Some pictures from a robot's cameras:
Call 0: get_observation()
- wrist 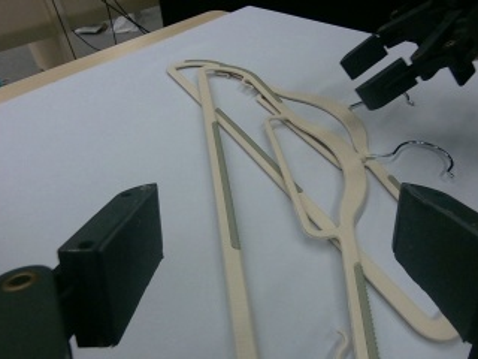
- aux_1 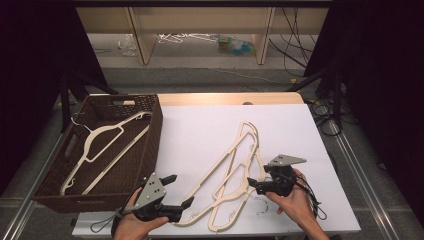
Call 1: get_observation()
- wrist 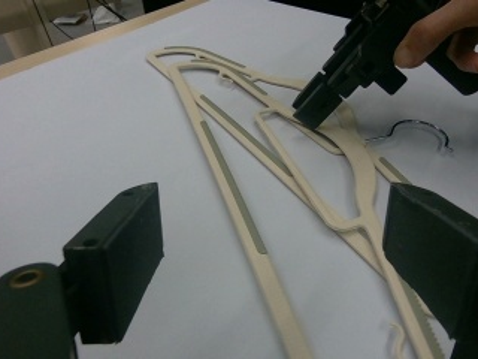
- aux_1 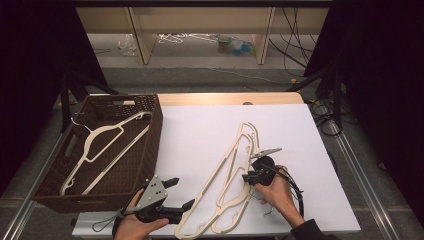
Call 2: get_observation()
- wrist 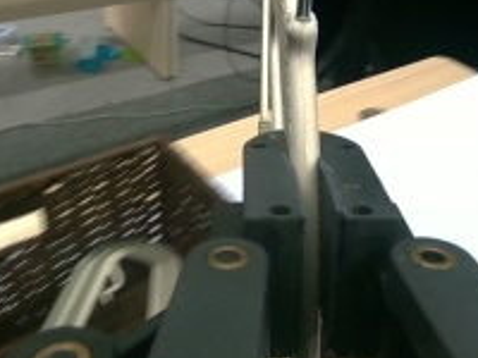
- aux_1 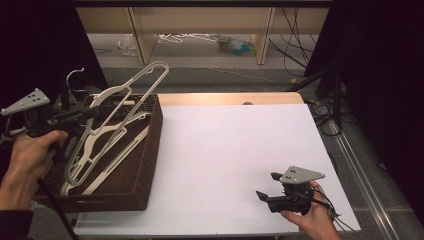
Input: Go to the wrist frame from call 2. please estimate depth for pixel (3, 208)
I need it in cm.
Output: 33.5 centimetres
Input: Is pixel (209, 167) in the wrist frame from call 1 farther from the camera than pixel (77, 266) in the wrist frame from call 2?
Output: no
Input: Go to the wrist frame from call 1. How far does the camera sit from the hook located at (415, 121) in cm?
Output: 31.6 centimetres
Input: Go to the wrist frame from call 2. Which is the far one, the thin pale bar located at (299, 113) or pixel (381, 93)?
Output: pixel (381, 93)
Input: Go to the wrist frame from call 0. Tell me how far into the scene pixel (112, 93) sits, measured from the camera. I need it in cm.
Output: 39.5 centimetres
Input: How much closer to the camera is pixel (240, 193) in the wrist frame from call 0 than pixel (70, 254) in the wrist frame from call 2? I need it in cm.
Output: 11.7 centimetres
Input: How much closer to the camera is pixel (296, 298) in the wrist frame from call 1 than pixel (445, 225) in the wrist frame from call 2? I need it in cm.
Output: 30.8 centimetres
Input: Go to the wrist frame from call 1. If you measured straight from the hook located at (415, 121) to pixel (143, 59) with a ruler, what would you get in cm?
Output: 32.4 centimetres
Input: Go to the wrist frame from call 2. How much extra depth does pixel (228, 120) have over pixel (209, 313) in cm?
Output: 169.9 centimetres
